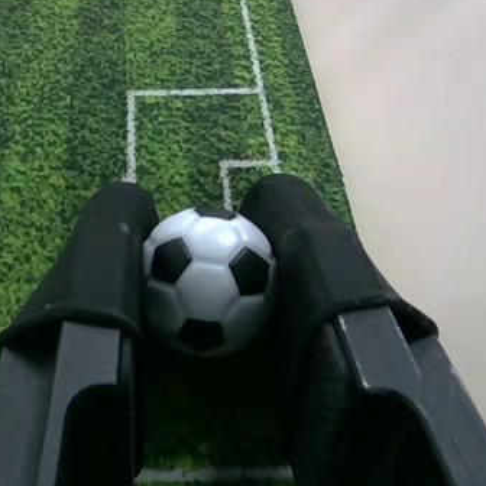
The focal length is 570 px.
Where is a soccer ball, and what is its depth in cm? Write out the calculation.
Pixel: (206, 279)
Edges: (209, 210), (209, 356)
Apparent size = 356 - 210 = 146 px
Physical size ≈ 2.0 cm
Depth = focal length × physical size / apparent size = 570 × 2.0 / 146 = 7.8 cm
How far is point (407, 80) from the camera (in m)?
0.135
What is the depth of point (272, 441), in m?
0.080
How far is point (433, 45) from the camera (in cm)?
14.2
